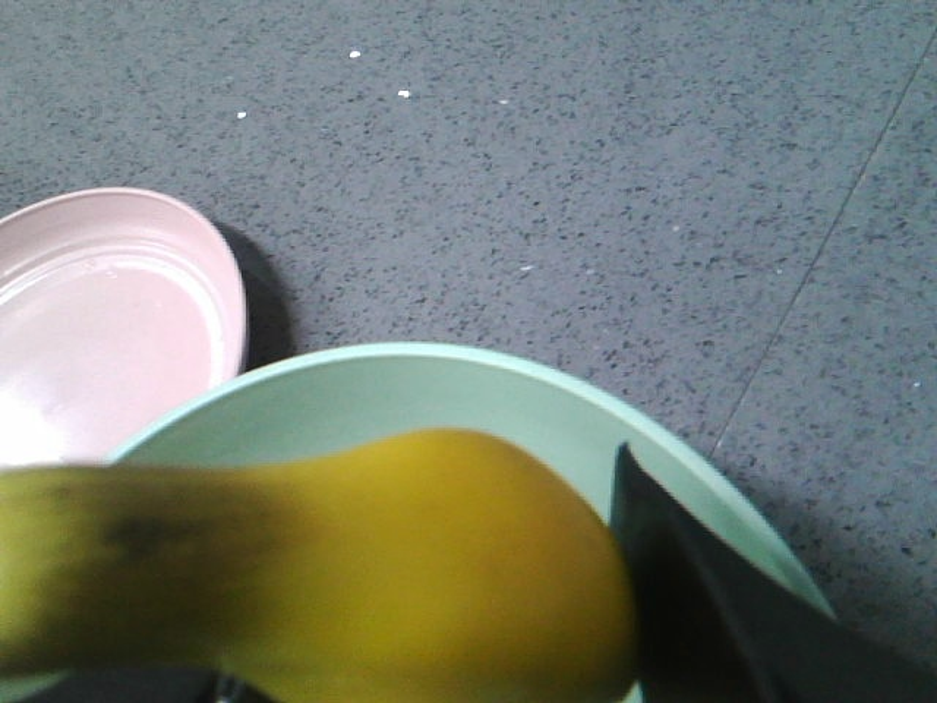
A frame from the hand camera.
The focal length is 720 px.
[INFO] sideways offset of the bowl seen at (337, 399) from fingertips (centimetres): left: 3.6
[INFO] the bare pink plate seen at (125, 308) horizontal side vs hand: left
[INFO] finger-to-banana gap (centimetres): 4.8
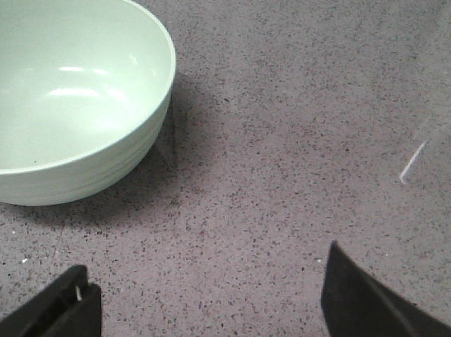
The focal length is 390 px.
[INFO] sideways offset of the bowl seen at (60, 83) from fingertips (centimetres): left: 13.6
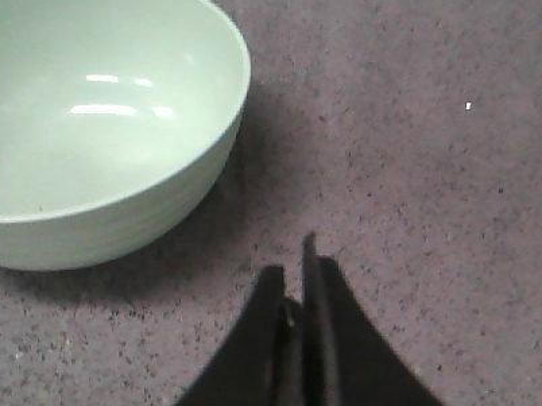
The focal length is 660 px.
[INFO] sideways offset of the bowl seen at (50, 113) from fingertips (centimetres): left: 15.4
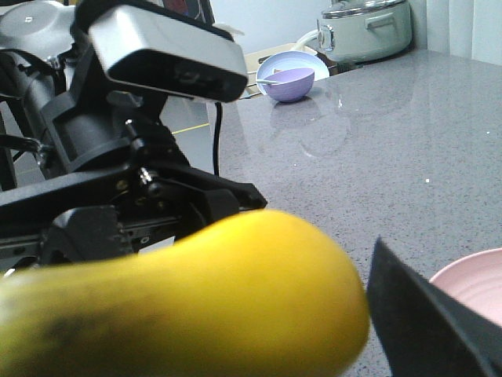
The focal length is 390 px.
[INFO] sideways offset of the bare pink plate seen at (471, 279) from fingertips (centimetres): right: 18.0
